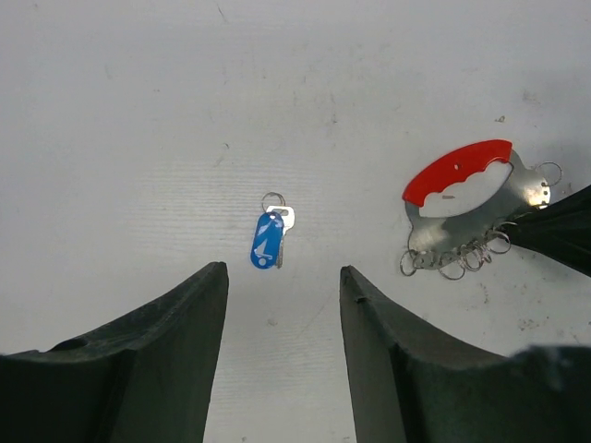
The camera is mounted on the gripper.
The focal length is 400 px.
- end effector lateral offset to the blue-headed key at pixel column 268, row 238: 20 millimetres to the left
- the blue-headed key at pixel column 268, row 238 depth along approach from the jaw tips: 124 millimetres
